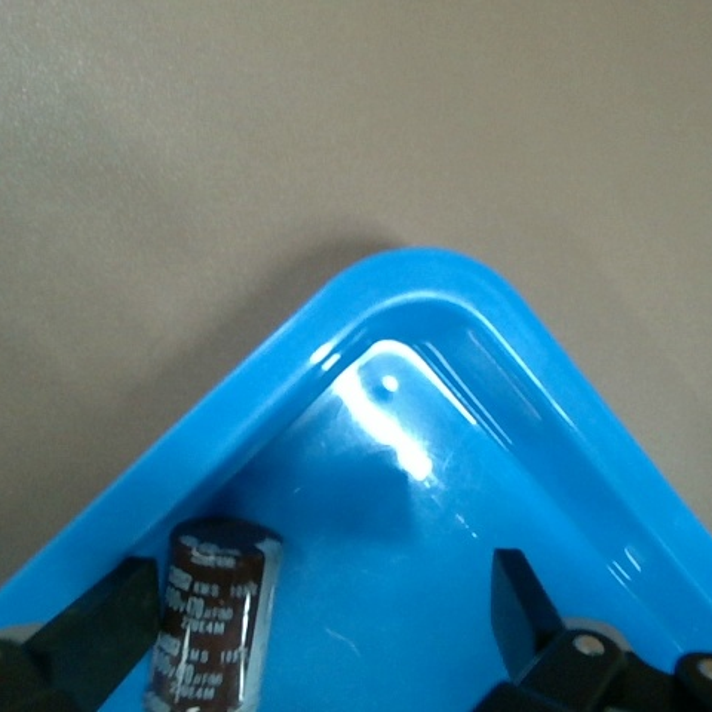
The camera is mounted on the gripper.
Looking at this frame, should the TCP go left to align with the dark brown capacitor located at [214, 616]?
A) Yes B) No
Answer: A
